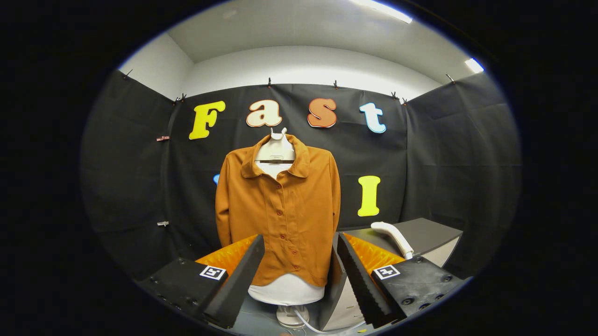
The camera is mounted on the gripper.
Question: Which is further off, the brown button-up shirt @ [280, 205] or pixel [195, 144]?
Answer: Pixel [195, 144]

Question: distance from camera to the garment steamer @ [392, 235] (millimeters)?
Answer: 441 millimeters

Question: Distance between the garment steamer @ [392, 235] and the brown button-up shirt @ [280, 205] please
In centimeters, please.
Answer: 41.8 centimeters

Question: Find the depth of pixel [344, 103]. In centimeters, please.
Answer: 97.1 centimeters

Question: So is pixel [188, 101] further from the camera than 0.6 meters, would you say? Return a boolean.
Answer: True

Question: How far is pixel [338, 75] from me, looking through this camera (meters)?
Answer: 1.019 meters

